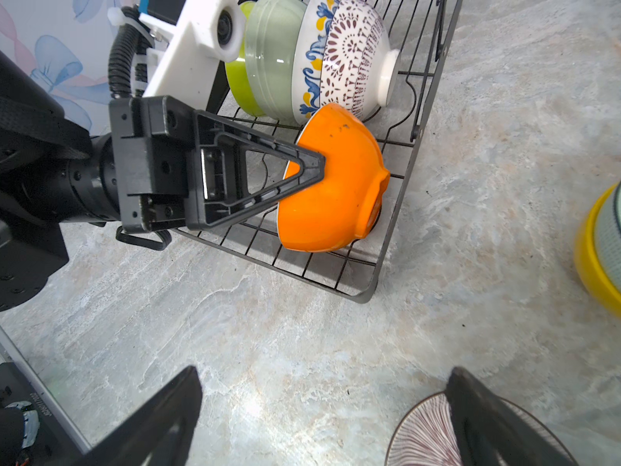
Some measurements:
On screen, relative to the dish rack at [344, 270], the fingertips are lower.
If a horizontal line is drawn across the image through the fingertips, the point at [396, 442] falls below it.
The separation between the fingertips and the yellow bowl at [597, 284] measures 20.1 cm.
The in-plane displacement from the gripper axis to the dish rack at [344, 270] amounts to 1.7 cm to the right and 7.1 cm down.
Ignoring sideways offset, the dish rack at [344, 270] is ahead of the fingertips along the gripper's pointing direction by 17.1 cm.
